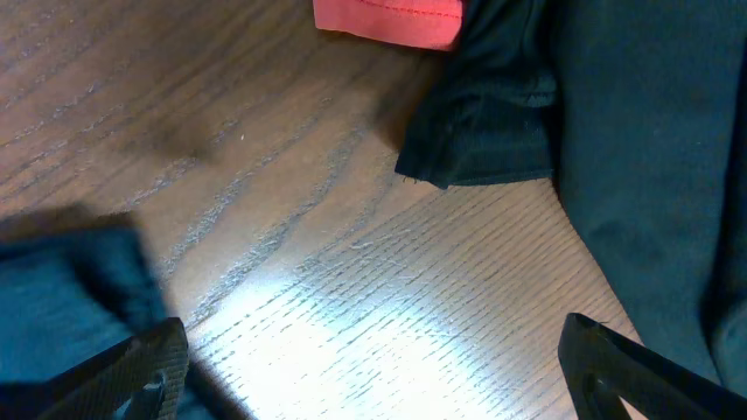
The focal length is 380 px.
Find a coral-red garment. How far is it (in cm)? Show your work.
Pixel: (418, 23)
Endpoints: (316, 25), (460, 25)
Size in pixels = 460 - 316 = 144 px
Physical size ≈ 5.4 cm
Distance from the camera = focal length · physical size / size in pixels = 380 · 5.4 / 144 = 14.2 cm
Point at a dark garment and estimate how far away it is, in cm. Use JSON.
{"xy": [647, 54], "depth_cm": 14.4}
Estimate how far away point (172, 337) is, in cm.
9.1
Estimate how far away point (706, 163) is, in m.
0.172
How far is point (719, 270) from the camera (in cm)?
19.6
